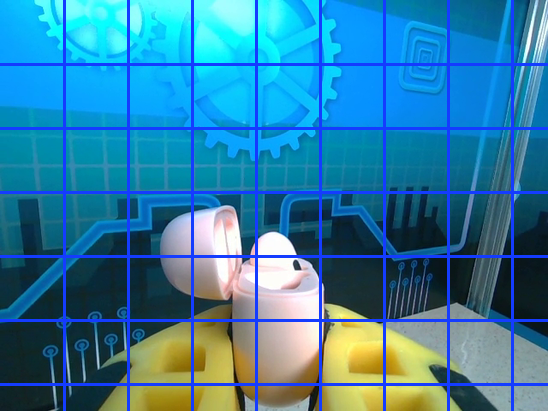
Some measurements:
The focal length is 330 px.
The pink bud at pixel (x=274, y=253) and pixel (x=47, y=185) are 426 mm apart.
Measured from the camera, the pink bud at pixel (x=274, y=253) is 86 mm away.
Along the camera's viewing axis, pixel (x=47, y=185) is 406 mm out.
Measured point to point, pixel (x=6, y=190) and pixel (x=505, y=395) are 770 mm apart.
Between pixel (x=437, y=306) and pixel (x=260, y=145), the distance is 593 mm.
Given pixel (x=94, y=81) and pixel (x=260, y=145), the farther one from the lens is pixel (x=260, y=145).
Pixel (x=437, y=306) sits 787 mm from the camera.
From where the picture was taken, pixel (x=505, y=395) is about 527 mm away.
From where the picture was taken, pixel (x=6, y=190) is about 390 mm away.
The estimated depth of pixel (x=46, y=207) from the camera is 410 mm.
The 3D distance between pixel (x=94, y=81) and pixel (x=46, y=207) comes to 167 mm.
